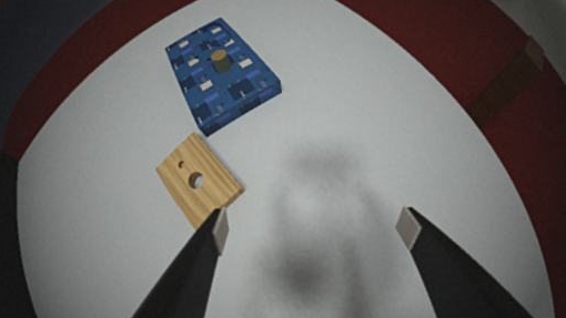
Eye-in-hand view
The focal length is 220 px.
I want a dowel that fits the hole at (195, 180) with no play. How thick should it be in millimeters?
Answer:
18 millimeters
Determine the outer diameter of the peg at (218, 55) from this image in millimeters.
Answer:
19 millimeters
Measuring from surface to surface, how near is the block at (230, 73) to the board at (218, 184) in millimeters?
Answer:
6 millimeters
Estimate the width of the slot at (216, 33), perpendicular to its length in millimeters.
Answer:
31 millimeters
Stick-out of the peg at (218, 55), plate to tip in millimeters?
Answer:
23 millimeters
